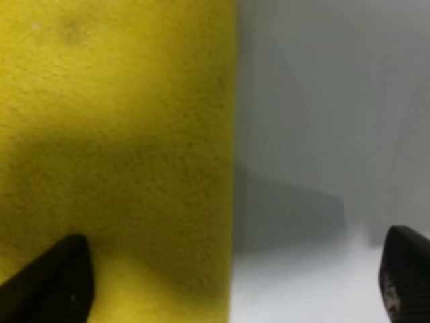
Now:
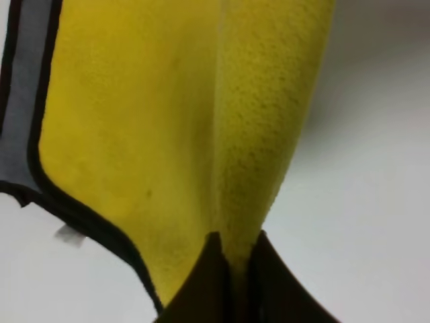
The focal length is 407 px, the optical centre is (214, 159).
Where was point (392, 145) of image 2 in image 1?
out of view
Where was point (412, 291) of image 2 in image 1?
out of view
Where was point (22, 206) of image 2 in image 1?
out of view
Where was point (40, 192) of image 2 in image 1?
out of view
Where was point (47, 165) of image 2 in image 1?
out of view
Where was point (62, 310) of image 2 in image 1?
out of view
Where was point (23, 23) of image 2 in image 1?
out of view
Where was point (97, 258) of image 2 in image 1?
out of view
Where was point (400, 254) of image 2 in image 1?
out of view
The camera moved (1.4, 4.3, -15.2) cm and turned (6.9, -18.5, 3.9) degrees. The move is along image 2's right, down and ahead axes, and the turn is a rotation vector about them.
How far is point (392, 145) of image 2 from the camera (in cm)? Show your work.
Same point in image 1: out of view, so can't triangulate
Estimated depth ~ 24.9 cm
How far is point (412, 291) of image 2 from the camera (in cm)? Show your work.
Same point in image 1: out of view, so can't triangulate
Estimated depth ~ 25.2 cm
